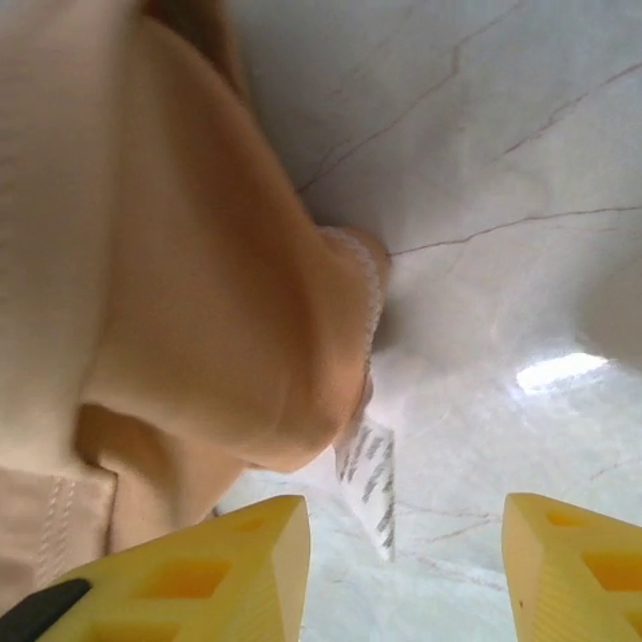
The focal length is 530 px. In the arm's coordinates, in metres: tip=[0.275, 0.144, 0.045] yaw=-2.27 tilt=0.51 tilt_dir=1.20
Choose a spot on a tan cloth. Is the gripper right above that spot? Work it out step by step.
Tan cloth: pixel (174, 328)
Going straight down, the gripper lands at: (478, 393)
Error right in the picture ~ -0.031 m
Error up in the picture ~ 0.039 m
Picture right, in the arm's axes = (cos(yaw), sin(yaw)) = (cos(-2.27), sin(-2.27)) = (-0.644, -0.765)
Picture up, in the arm's axes = (-sin(yaw), cos(yaw)) = (0.765, -0.644)
Move = error right * picture right + error up * picture up = -0.031 * (-0.644, -0.765) + 0.039 * (0.765, -0.644) = (0.050, -0.001) m
New position = tip + move = (0.275, 0.144) + (0.050, -0.001) = (0.325, 0.143) m
Distance to move = sqrt(0.050**2 + (-0.001)**2) = 0.050 m
Lined up (within 0.02 m)? 0.050 >= 0.02, so no
